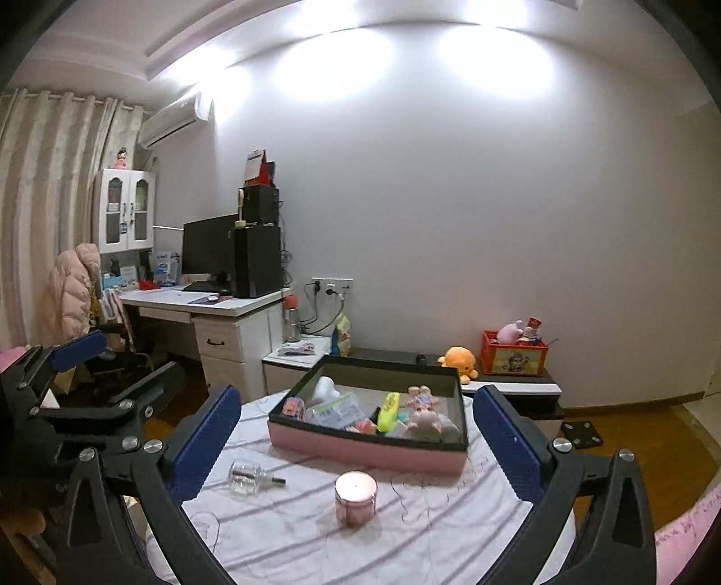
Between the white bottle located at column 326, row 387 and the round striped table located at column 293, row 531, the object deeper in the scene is the white bottle.
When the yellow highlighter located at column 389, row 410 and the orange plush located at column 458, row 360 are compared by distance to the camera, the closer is the yellow highlighter.
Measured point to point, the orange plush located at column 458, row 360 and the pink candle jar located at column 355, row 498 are 105 cm apart.
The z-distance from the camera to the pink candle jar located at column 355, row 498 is 24 cm.
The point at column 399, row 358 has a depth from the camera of 143 cm.
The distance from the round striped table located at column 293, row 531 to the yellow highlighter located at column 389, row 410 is 22 cm.
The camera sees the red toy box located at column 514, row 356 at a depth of 117 cm.
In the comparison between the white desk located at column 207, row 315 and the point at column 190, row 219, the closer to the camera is the white desk located at column 207, row 315.
